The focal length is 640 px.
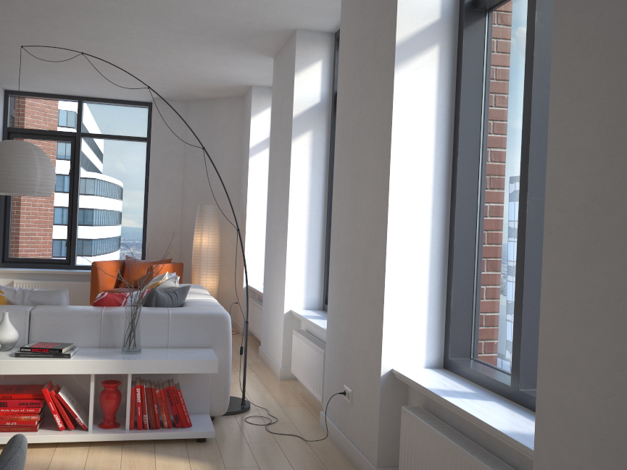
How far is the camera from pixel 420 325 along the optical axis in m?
3.31

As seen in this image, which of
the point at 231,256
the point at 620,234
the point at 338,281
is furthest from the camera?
the point at 231,256

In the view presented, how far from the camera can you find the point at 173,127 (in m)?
8.78

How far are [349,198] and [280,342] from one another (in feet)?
6.84

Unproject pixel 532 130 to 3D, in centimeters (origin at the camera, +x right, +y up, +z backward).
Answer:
(91, 43, -269)

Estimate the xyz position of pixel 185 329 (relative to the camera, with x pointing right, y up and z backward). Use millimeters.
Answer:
(-813, -600, -4076)

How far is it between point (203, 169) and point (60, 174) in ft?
6.71

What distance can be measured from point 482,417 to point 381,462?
3.19 ft

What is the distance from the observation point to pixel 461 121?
10.8 ft

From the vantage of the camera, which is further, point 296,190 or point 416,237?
point 296,190

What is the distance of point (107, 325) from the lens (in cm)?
395

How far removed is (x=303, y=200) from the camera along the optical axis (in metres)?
5.51

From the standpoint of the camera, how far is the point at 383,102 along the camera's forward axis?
11.1 ft

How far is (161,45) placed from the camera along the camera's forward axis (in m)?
6.12

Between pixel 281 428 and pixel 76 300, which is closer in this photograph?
pixel 281 428

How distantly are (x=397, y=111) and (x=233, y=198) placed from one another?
5322 mm

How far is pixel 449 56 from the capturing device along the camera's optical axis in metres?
3.33

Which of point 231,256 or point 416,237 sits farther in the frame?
point 231,256

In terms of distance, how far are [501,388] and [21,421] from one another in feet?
8.50

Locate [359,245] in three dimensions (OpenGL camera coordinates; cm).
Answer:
(26, -6, -365)

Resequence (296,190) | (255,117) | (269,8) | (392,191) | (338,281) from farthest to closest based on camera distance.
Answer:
(255,117), (296,190), (269,8), (338,281), (392,191)

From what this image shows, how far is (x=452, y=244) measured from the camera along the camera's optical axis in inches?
130

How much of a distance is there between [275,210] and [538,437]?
427cm
